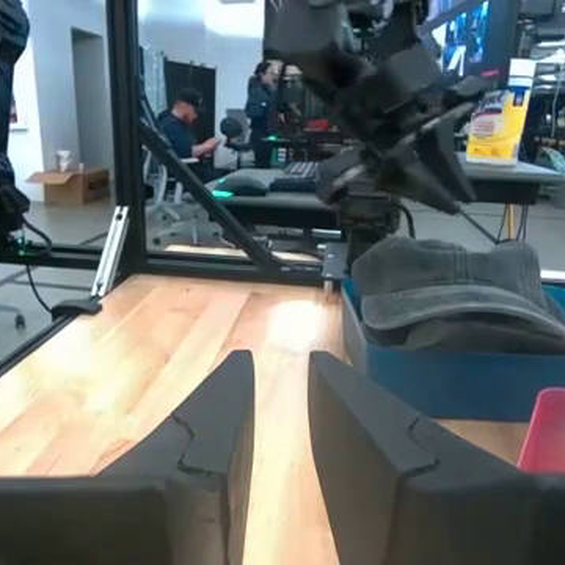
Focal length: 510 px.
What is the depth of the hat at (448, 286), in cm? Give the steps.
Physical size: about 16.1 cm
Edge pixels: (354, 282), (541, 290)
Size in pixels = sqrt((541 - 354)^2 + (290 - 282)^2) = 187 px
Distance from the camera = focal length * physical size / size in pixels = 510 * 16.1 / 187 = 43.9 cm
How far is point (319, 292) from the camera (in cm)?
74.3
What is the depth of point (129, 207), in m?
0.793
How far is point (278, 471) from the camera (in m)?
0.381
